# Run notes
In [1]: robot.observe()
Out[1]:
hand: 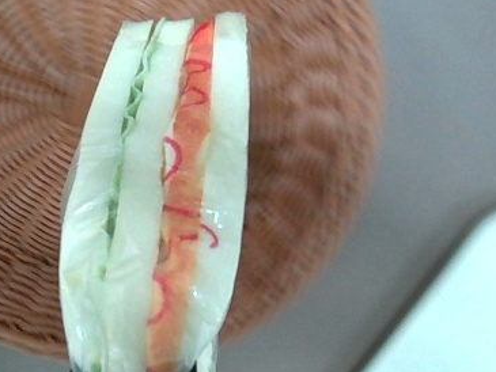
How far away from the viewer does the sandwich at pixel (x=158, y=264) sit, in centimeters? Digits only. 13.4
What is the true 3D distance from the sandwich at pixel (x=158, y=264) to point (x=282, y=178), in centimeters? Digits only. 17.3
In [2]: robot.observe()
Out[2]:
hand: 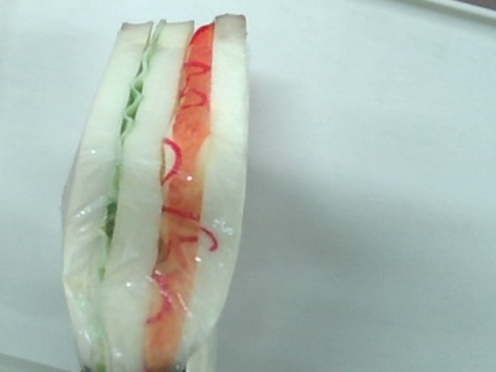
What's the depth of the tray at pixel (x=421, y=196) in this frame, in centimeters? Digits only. 28.4
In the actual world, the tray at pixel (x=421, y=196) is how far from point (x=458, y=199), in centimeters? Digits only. 1.8
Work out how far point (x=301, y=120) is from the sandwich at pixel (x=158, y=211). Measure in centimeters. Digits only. 14.5
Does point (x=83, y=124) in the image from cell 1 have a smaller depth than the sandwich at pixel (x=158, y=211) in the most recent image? No
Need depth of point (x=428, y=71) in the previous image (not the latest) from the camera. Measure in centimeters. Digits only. 30.6
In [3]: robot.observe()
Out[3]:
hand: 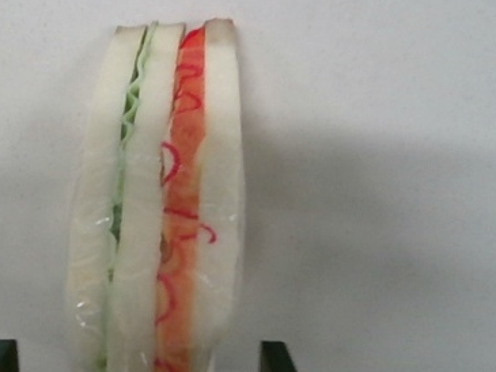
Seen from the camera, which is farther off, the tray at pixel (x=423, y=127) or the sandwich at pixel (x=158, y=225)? tray
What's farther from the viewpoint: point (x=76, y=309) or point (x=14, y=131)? point (x=14, y=131)
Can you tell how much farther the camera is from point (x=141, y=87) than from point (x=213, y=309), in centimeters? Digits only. 2.5
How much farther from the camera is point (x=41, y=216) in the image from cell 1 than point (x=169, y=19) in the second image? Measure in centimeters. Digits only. 5.4
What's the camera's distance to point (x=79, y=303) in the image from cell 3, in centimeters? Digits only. 14.3
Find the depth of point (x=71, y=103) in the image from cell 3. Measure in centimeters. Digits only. 20.6
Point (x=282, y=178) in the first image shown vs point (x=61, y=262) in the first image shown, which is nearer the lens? point (x=61, y=262) in the first image shown
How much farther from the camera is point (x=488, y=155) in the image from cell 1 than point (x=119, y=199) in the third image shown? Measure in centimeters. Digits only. 17.1
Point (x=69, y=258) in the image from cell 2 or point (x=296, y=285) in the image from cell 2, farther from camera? point (x=296, y=285) in the image from cell 2
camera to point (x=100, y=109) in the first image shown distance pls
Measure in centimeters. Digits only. 16.0
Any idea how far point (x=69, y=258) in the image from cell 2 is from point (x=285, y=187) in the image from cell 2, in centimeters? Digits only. 15.7
